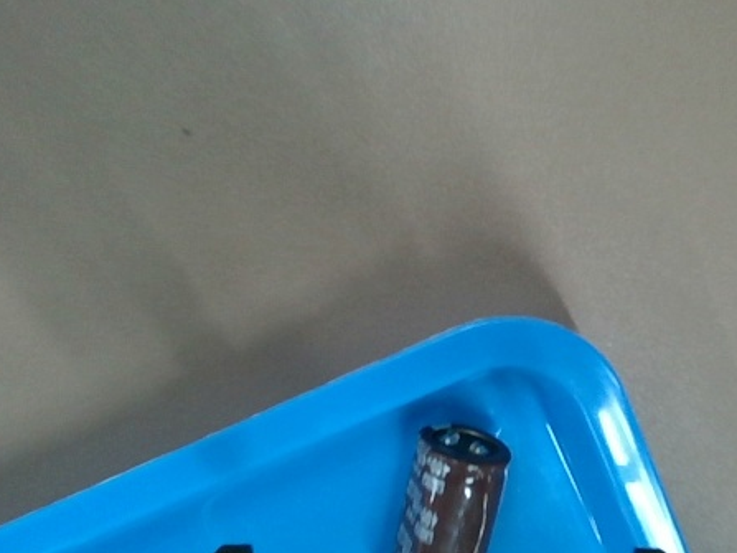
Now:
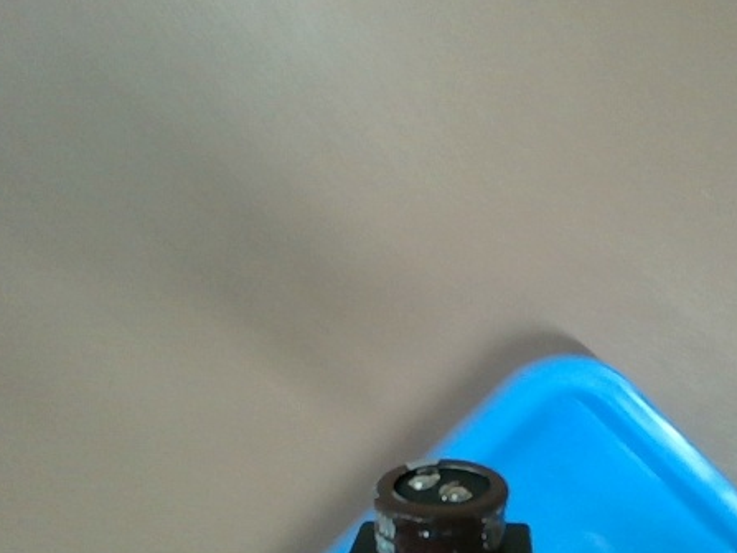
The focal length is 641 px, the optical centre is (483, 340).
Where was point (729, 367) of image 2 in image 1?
out of view
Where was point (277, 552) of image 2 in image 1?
[5, 453]
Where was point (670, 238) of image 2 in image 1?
out of view
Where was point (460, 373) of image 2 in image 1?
[377, 290]
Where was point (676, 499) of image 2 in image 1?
out of view
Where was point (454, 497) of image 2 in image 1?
moved
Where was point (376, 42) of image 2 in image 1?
out of view
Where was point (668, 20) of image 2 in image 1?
out of view
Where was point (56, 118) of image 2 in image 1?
out of view
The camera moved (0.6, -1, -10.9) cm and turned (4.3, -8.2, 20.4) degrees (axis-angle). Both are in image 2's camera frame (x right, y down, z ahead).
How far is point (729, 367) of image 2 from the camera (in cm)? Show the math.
Same point in image 1: out of view, so can't triangulate
Depth by eye ≈ 31.2 cm
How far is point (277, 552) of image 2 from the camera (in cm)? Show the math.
Same point in image 1: (5, 453)
Lens distortion: small
With the camera's turn undone = (5, 453) rotated by (-4.3, 8.2, -20.4) degrees = (195, 626)
Shift in x = 195 - 277 = -82 px
Pixels from centre = 195 - 483 = -288 px
Depth = (focal length · move right - pixels from centre · move ahead) / shift = (641 · 0.6 - (-288) · (-10.9)) / (-82) = (384.6 - 3139.2) / (-82) = -2754.6 / (-82) = 33.6 cm
